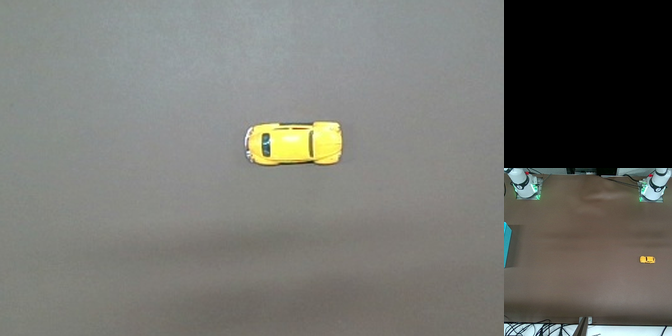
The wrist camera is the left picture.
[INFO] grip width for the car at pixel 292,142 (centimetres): 4.5
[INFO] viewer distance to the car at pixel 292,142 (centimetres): 54.2
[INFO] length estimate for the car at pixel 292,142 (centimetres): 10.8
